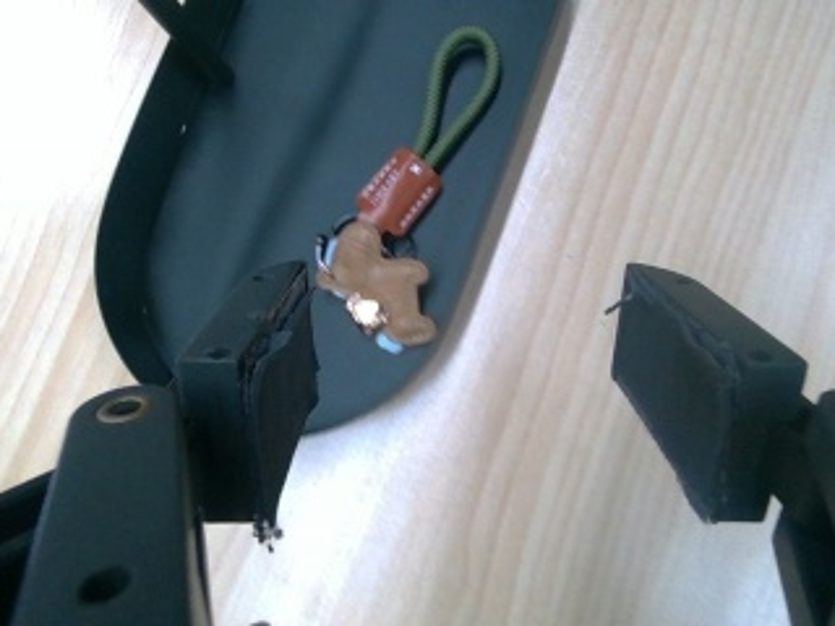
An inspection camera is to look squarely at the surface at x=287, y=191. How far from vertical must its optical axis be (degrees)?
1

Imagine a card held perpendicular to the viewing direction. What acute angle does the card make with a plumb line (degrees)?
80

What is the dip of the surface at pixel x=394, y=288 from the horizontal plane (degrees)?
7

